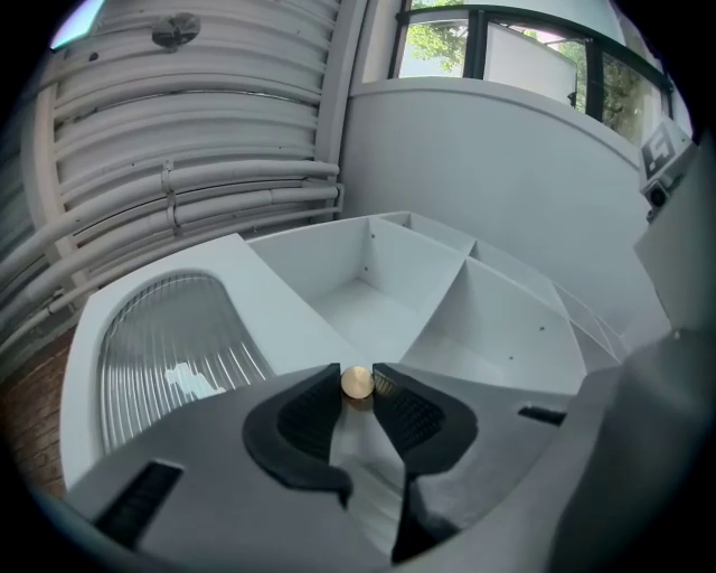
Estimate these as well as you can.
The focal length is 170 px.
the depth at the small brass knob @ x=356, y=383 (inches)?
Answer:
~4.1 in
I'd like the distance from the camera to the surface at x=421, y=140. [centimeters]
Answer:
~79.0 cm
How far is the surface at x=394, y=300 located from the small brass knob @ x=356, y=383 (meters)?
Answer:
~0.502 m
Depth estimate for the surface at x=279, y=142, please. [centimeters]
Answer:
~95.3 cm
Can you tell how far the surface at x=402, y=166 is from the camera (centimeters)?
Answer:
~93.6 cm
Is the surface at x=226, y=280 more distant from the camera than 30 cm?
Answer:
no
